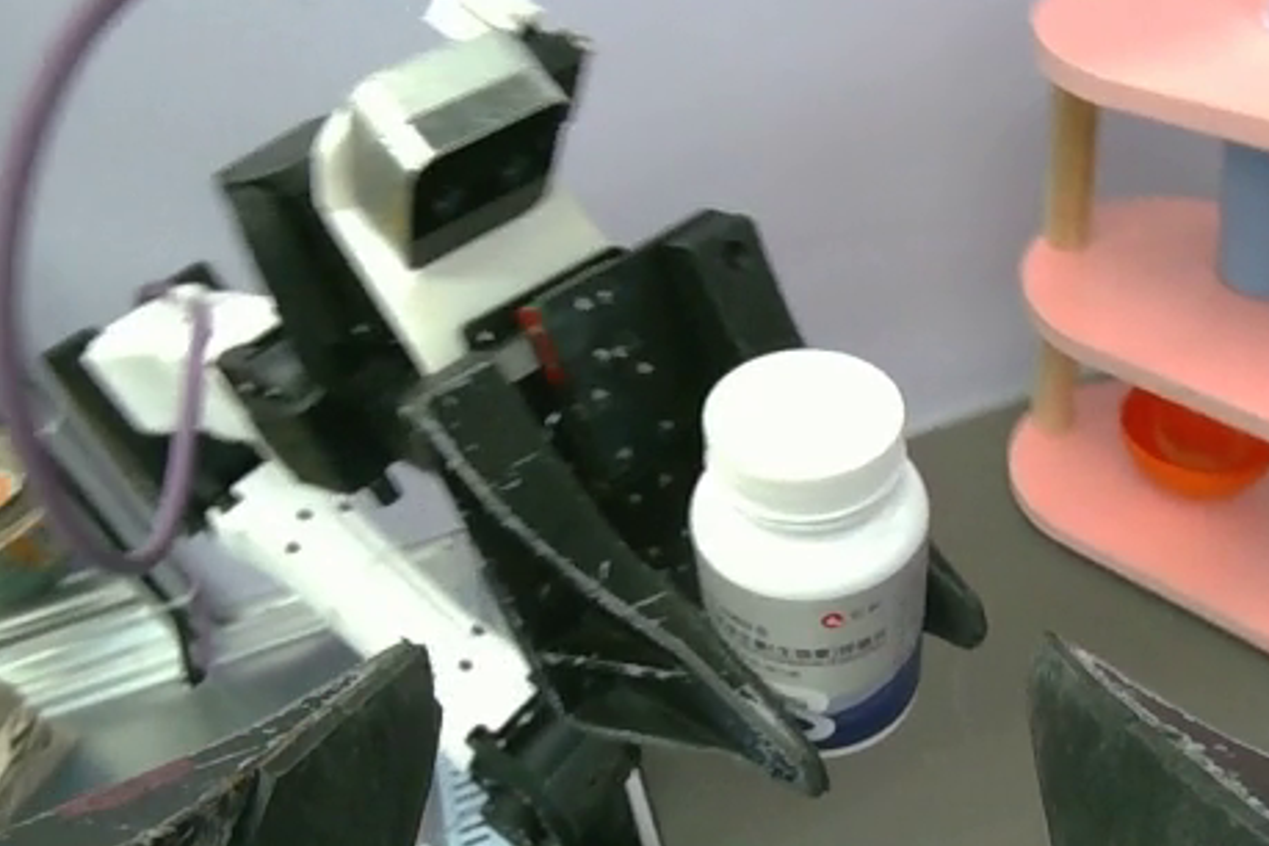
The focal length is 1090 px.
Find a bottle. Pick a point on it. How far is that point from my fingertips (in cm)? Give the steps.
Where the fingertips would meet: pixel (735, 662), depth ≈ 14.9 cm
Bottle: pixel (811, 548), depth ≈ 21.1 cm
Forward = object depth - fingertip depth = 21.1 - 14.9 = 6.2 cm
Right of the fingertips ≈ 1.3 cm
Down from the fingertips ≈ -1.4 cm
Distance = √(forward² + right² + down²) = √(6.2² + 1.3² + (-1.4)²) = 6.5 cm
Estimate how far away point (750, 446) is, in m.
0.206
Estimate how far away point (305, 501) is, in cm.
57.3
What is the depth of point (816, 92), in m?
0.722
